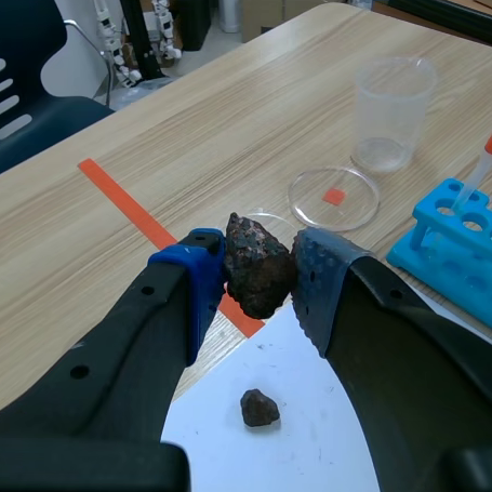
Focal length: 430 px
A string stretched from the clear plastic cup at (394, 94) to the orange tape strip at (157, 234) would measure 29 cm.
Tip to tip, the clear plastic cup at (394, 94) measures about 11 cm.
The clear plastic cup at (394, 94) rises 9 cm from the table.
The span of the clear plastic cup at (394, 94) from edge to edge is 6 cm.
